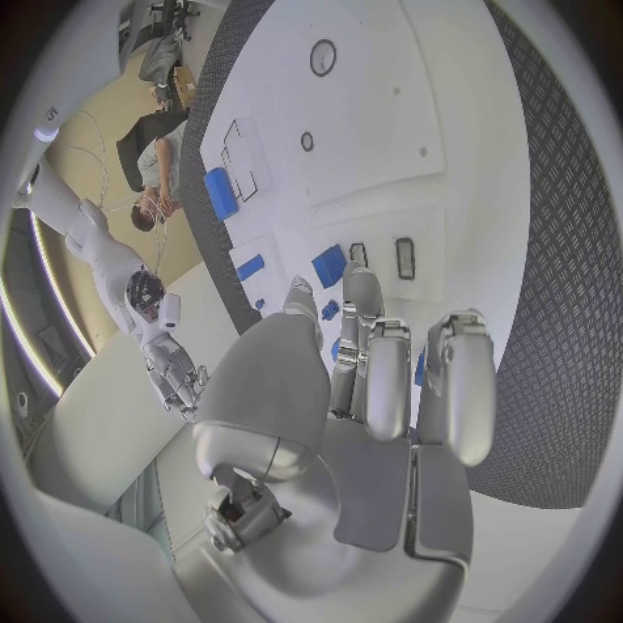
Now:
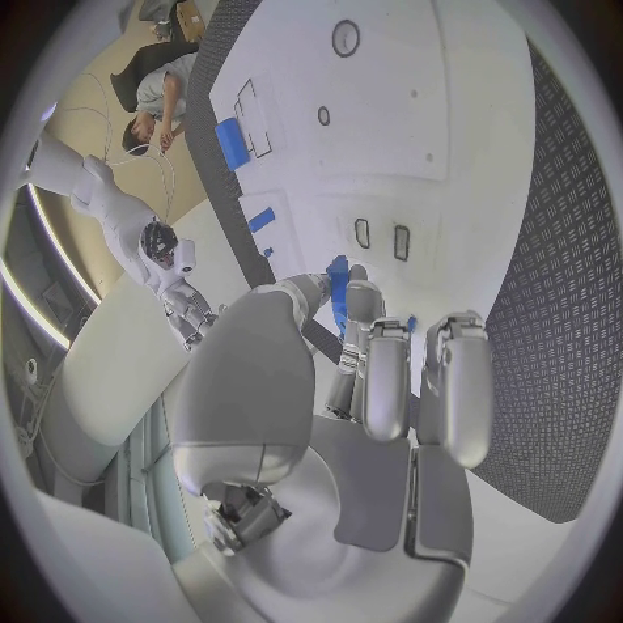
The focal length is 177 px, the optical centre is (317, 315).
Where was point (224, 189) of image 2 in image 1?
[215, 244]
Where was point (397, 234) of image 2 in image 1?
[399, 250]
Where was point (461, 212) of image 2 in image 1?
[466, 204]
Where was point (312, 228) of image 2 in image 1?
[304, 269]
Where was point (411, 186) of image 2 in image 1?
[408, 190]
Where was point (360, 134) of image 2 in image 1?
[346, 148]
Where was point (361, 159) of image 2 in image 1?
[350, 174]
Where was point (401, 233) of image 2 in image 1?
[403, 247]
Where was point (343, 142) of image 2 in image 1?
[329, 162]
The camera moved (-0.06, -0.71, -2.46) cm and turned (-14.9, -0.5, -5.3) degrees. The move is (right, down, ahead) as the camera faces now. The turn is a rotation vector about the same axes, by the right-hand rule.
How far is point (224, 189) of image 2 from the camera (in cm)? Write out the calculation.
In image 1: (215, 244)
Lens distortion: too large to triangulate
Depth by eye ~ 34.9 cm
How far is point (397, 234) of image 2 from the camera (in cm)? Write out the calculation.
In image 1: (399, 250)
Lens distortion: too large to triangulate
Depth by eye ~ 11.7 cm
